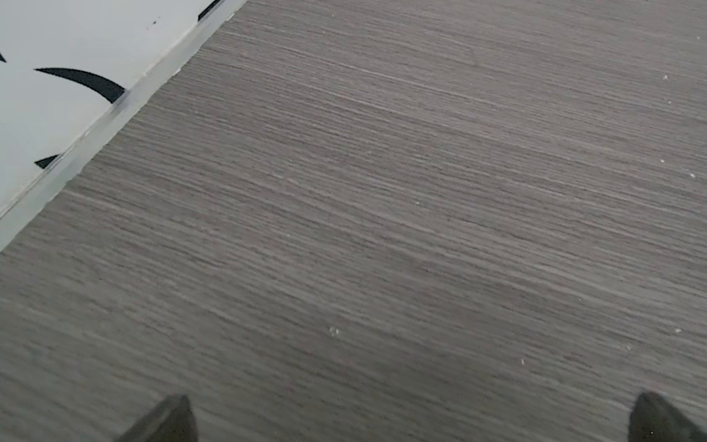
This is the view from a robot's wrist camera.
Order the spot at pixel (229,123) and the spot at pixel (254,396) by distance to the camera: which is closest? -> Comparing how far the spot at pixel (229,123) and the spot at pixel (254,396) are from the camera, the nearer is the spot at pixel (254,396).
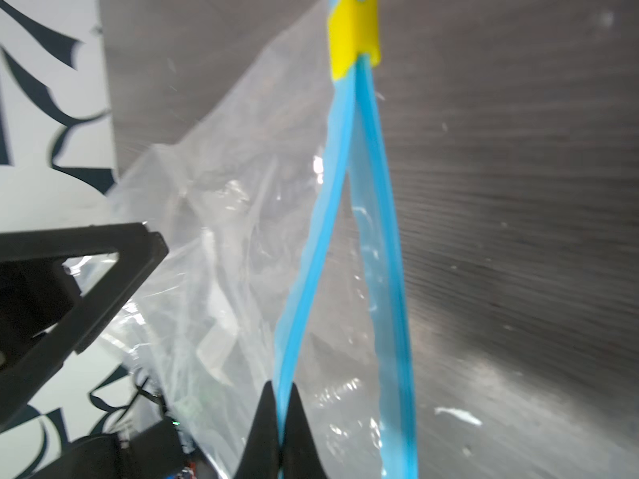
Order the spot at pixel (182,86) and the spot at pixel (543,461) by distance to the camera: which is closest? -> Comparing how far the spot at pixel (182,86) and the spot at pixel (543,461) are from the camera, the nearer is the spot at pixel (543,461).
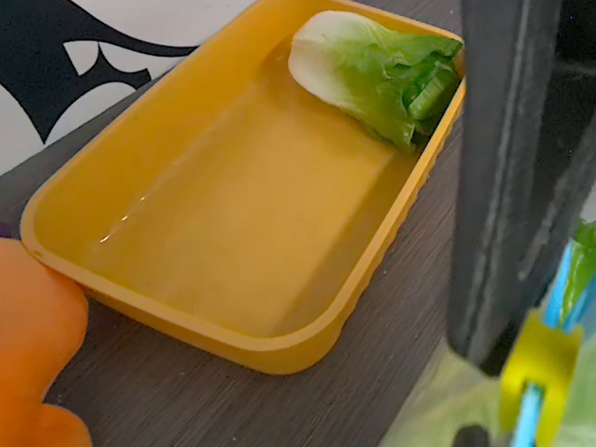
Order the spot at pixel (234,189) and the spot at pixel (51,400) by distance to the camera: which is closest? -> Comparing how far the spot at pixel (234,189) and the spot at pixel (51,400) are from the camera, the nearer is the spot at pixel (51,400).
